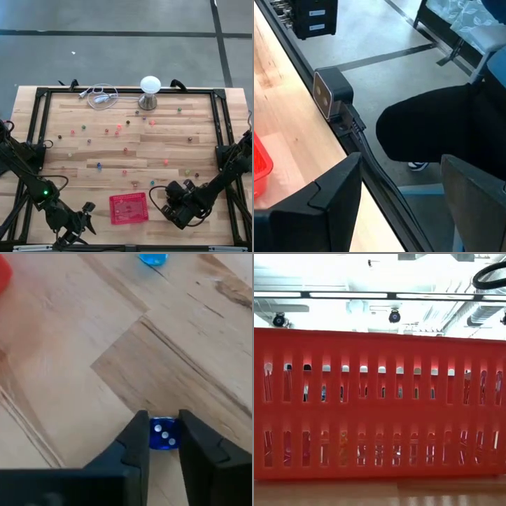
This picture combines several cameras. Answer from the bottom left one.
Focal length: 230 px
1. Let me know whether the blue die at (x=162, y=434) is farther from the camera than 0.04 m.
Yep
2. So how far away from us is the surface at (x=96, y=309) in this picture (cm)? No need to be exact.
12 cm
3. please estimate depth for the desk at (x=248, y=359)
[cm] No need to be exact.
10 cm
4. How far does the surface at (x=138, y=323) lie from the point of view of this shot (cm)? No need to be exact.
12 cm
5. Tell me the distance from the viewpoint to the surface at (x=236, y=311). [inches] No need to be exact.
4 in
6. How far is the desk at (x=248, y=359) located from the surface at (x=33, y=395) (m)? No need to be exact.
0.11 m
